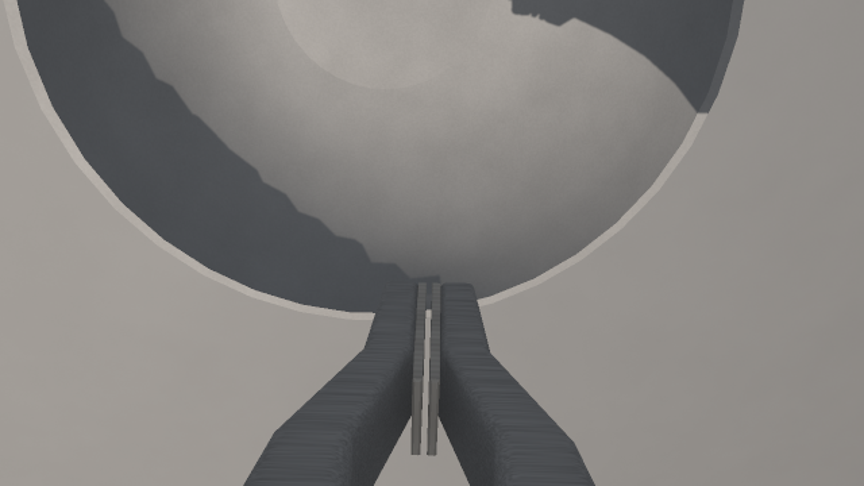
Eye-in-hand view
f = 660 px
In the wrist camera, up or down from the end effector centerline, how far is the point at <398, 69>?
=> 0.015 m up.
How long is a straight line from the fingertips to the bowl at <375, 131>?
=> About 0.130 m.
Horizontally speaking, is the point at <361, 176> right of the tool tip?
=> No.
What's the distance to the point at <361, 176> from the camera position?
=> About 0.243 m.
